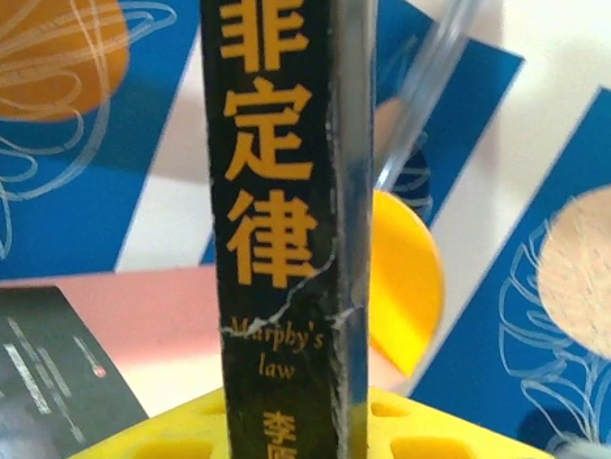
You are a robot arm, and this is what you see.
camera to the spot at pixel 92,170 distance pls
I need it in meters. -> Around 0.555 meters.
Depth to the spot at pixel 532,75, please. I need it in meters. -> It's roughly 0.718 meters from the lens.
Is the spot at pixel 428,239 or the spot at pixel 488,263 the nearer one? -> I'd say the spot at pixel 428,239.
quick q: the spot at pixel 193,24 farther from cam than the spot at pixel 524,250? Yes or no? -> No.
Is the spot at pixel 449,381 less than 2 meters from the camera? Yes or no? -> Yes.
From the spot at pixel 428,239, how far is the spot at pixel 488,263 (meters)? -> Roughly 0.325 meters.
